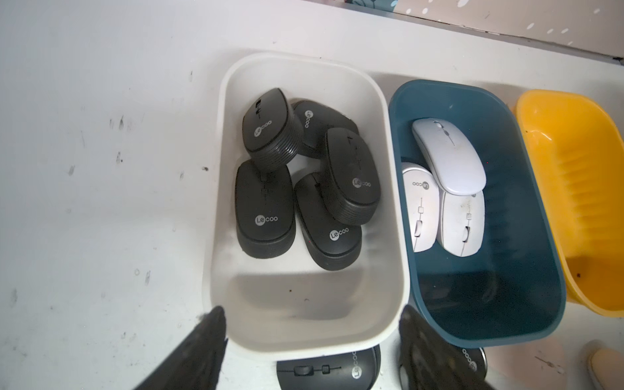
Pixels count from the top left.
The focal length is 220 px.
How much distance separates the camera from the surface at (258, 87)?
9.6 inches.
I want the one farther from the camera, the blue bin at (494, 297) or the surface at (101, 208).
The blue bin at (494, 297).
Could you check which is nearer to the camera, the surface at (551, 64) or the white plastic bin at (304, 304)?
The white plastic bin at (304, 304).
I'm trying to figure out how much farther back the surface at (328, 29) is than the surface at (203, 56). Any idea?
2.0 inches.
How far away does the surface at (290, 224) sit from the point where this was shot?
8.6 inches.
